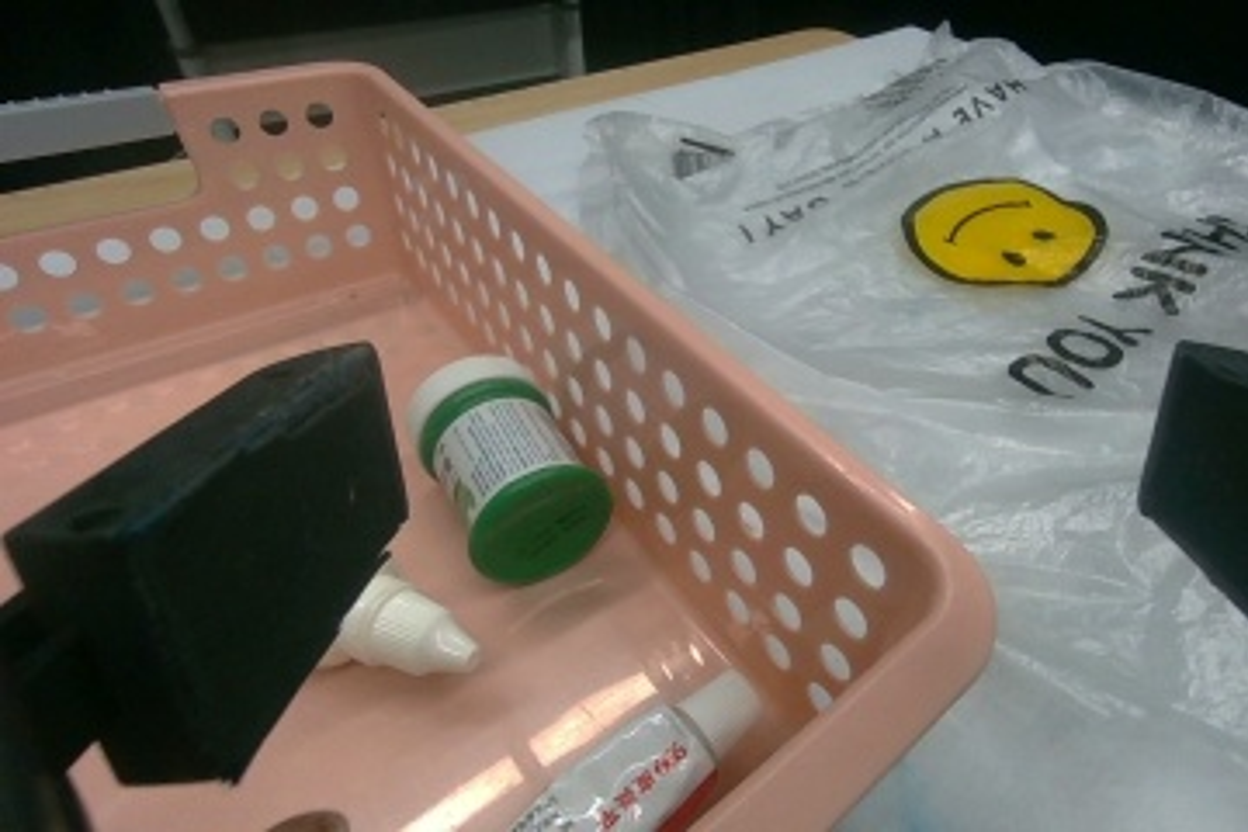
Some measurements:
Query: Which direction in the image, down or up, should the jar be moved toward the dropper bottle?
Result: down
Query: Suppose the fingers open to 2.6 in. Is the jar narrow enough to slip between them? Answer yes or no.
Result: yes
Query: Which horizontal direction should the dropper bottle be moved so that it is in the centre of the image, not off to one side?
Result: right
